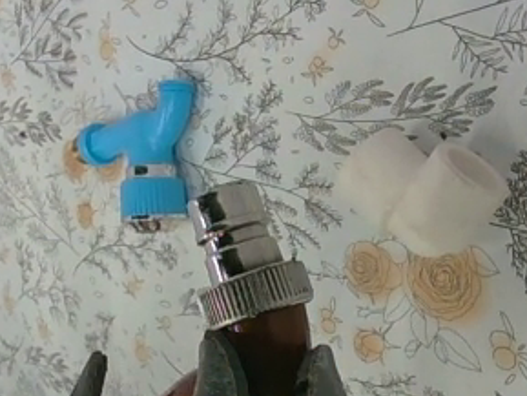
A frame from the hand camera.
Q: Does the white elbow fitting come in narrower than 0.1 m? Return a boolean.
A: True
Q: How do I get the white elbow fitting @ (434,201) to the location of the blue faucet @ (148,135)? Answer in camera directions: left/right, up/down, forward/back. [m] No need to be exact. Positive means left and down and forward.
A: [0.14, -0.05, 0.13]
